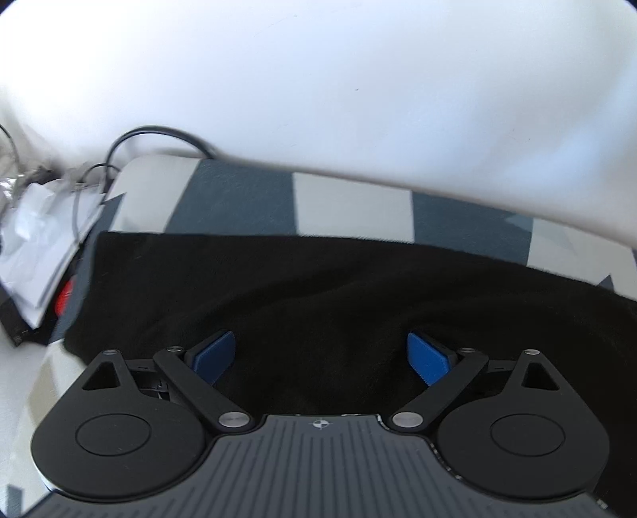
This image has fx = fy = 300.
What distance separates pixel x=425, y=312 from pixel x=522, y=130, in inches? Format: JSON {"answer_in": 6.4}
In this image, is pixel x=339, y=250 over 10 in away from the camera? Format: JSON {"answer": false}
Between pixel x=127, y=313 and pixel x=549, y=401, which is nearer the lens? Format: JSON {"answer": "pixel x=549, y=401"}
